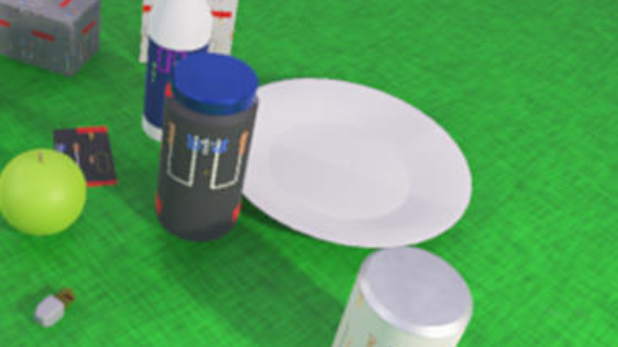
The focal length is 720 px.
Between the card at (x=89, y=153) and the jar at (x=205, y=144), what's closest to the camera?
=> jar
Less than 300 millimetres from the camera: is that where the plug at (x=54, y=306) is?
=> No.
Quick one: depth of the bottle at (x=174, y=33)? Measure in mm.
=> 630
depth check: the spot at (x=321, y=112) vs the spot at (x=438, y=305), which is farther
=> spot at (x=321, y=112)
